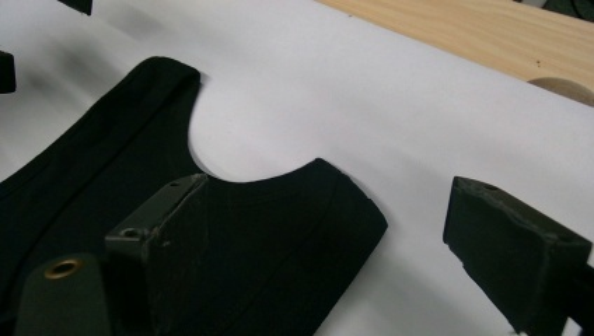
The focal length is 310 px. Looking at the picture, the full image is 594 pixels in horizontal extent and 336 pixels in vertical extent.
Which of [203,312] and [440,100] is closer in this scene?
[203,312]

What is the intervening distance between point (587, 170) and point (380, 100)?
109mm

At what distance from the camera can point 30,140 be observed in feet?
0.714

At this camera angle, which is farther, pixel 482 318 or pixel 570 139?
pixel 570 139

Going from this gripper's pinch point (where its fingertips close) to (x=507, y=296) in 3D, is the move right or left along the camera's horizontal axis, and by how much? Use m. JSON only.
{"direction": "right", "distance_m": 0.041}

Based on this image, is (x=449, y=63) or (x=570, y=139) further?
(x=449, y=63)

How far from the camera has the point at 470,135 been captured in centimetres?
16.9

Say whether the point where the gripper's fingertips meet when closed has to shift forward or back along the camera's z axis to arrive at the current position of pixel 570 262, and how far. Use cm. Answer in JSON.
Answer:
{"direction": "back", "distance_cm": 5.1}

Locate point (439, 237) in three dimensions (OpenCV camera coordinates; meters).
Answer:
(0.069, 0.033, 0.146)

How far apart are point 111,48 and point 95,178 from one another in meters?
0.128

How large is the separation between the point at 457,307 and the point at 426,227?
0.120ft

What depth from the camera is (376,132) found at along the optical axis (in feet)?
0.587

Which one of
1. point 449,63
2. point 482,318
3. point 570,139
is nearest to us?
point 482,318

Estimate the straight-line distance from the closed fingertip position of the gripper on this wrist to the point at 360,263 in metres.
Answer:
0.053

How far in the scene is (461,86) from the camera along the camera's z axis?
7.28 inches

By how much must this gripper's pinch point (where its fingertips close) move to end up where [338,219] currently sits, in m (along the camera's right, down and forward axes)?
(0.012, 0.019, 0.041)

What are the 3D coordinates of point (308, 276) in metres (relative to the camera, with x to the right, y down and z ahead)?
(0.006, 0.051, 0.142)

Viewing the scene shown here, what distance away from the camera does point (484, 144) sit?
0.165 m

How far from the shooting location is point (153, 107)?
0.684 ft

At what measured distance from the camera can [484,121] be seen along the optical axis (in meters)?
0.172

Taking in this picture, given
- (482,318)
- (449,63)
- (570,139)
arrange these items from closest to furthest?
(482,318)
(570,139)
(449,63)

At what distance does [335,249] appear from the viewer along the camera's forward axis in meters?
0.147

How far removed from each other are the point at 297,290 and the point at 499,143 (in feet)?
0.433

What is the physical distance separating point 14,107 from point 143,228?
0.869ft

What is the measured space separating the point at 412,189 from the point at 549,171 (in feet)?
0.225

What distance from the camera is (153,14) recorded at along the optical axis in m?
0.266

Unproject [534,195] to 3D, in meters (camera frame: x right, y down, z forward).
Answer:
(0.117, 0.014, 0.149)
